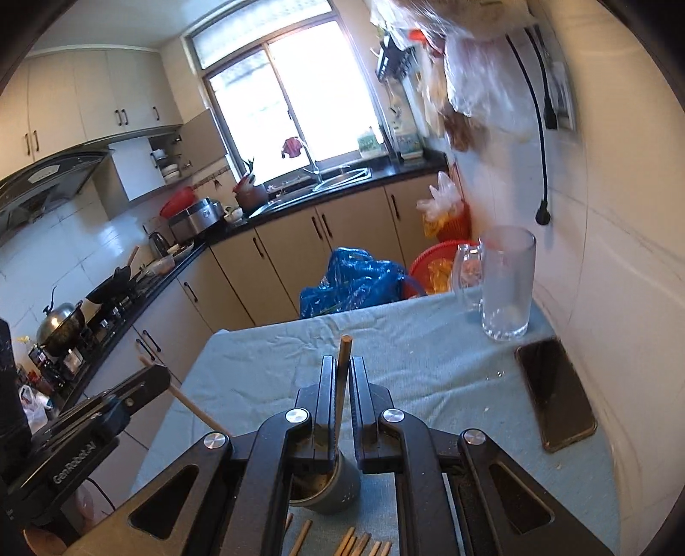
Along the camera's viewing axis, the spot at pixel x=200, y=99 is 1.36 m out.
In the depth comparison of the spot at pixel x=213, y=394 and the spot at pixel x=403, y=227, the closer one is the spot at pixel x=213, y=394.
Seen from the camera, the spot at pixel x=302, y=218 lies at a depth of 1.32 m.
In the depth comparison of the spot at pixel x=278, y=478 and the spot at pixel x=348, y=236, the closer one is the spot at pixel x=278, y=478.
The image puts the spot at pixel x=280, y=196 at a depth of 1.69 m.
